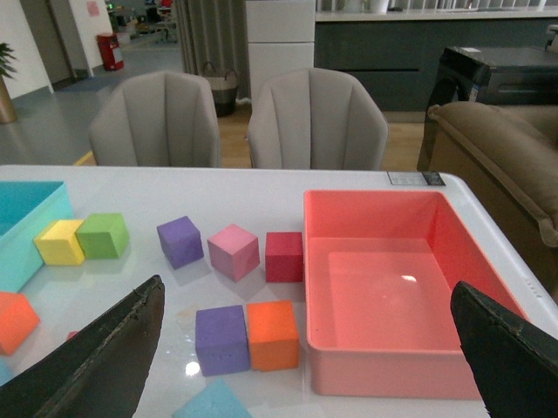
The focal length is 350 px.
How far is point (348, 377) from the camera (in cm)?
38.9
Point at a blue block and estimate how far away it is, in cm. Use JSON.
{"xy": [215, 401], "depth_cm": 38.3}
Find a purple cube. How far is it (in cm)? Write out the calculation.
Location: (221, 340)
Opposite edges: (216, 308), (225, 374)
Apparent size = √((225 - 216)² + (374 - 308)²) = 67 px
True size ≈ 8.3 cm
Depth = focal length × true size / apparent size = 350 × 8.3 / 67 = 43.4 cm
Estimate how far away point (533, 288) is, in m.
0.564
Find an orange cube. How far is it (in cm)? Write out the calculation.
Location: (272, 324)
Opposite edges: (270, 302), (276, 369)
Apparent size = √((276 - 270)² + (369 - 302)²) = 67 px
True size ≈ 8.4 cm
Depth = focal length × true size / apparent size = 350 × 8.4 / 67 = 43.9 cm
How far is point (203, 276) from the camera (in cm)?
59.9
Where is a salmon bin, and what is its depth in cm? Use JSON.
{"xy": [388, 254], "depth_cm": 63.2}
